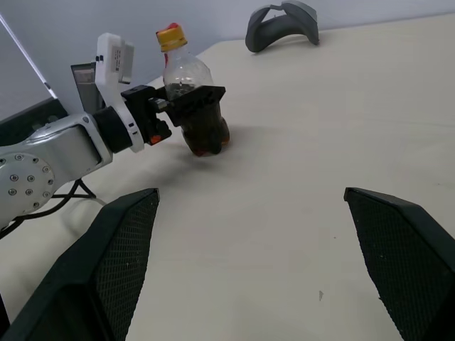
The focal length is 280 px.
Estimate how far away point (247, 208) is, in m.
0.27
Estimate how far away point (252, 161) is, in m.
0.33
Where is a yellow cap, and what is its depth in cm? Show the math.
Location: (171, 38)
Opposite edges: (158, 42), (183, 32)
Size in pixels = √((183 − 158)² + (42 − 32)²) = 27 px
Real size ≈ 2.9 cm
Depth = focal length × real size ÷ size in pixels = 280 × 2.9 ÷ 27 = 30.1 cm
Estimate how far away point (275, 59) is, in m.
0.57
